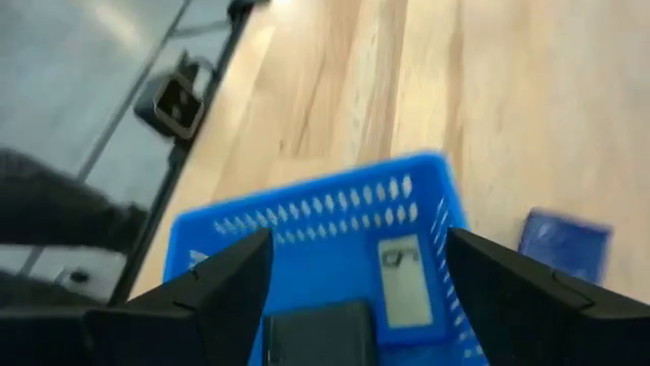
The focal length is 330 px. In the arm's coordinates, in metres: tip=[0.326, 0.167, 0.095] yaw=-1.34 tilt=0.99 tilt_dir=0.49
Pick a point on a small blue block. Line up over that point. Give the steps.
Small blue block: pixel (563, 240)
Spot straight below the gripper: (406, 304)
Error right in the image ~ 0.080 m
Error up in the image ~ 0.019 m
Image right, in the arm's axes = (cos(yaw), sin(yaw)) = (cos(-1.34), sin(-1.34)) = (0.229, -0.973)
Image up, in the arm's axes = (-sin(yaw), cos(yaw)) = (0.973, 0.229)
Move = error right * image right + error up * image up = 0.080 * (0.229, -0.973) + 0.019 * (0.973, 0.229) = (0.037, -0.073) m
Target = tip + move = (0.326, 0.167) + (0.037, -0.073) = (0.363, 0.094) m
Distance to move = sqrt(0.037**2 + (-0.073)**2) = 0.082 m
Already lined up (within 0.02 m)? 0.082 >= 0.02, so no
